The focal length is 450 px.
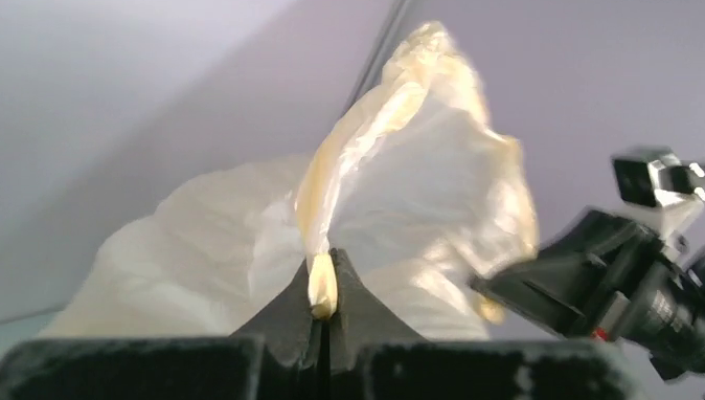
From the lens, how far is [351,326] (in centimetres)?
8.4

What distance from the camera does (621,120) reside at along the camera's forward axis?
0.709m

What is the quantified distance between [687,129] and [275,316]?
2.523 feet

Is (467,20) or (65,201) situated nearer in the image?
(65,201)

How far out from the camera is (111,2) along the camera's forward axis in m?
0.528

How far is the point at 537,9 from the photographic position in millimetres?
767

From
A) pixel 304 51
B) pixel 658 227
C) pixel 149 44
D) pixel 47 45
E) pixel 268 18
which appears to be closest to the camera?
pixel 658 227

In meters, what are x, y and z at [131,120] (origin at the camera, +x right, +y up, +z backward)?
(-0.326, 0.116, -0.644)

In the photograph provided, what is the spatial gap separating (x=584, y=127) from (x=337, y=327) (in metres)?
0.769

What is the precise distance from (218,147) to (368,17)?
377 mm

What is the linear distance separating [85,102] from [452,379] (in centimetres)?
67.4

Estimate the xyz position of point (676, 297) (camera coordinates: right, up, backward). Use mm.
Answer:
(229, -69, -326)

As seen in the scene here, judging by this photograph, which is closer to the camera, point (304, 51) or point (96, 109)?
point (96, 109)

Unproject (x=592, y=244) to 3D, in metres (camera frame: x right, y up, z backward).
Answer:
(0.170, -0.032, -0.324)

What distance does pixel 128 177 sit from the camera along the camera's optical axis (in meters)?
0.698

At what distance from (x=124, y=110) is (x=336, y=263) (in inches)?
24.01

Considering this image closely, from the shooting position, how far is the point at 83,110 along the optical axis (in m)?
0.586

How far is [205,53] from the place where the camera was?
0.662 meters

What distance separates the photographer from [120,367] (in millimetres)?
32

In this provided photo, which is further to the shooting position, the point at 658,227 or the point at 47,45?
the point at 47,45

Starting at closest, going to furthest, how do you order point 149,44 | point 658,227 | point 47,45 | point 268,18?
1. point 658,227
2. point 47,45
3. point 149,44
4. point 268,18

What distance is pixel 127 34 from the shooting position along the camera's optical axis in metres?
0.563

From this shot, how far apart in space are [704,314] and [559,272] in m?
0.111
